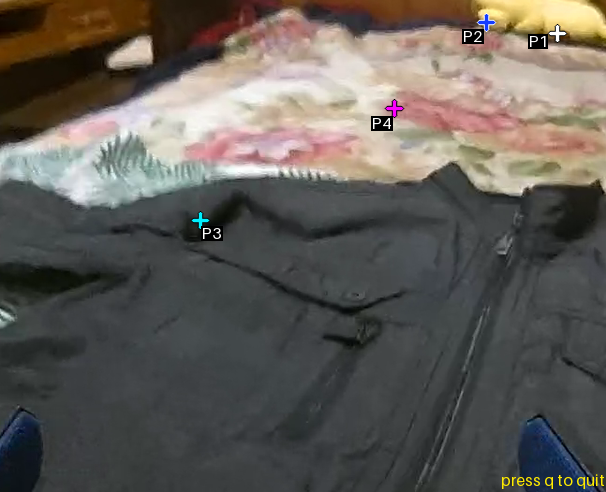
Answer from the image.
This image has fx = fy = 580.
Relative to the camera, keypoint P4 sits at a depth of 36.2 inches.
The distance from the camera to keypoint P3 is 16.7 inches.
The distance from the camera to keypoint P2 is 55.6 inches.
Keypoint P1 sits 53.9 inches from the camera.
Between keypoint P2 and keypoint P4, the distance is 27.9 inches.
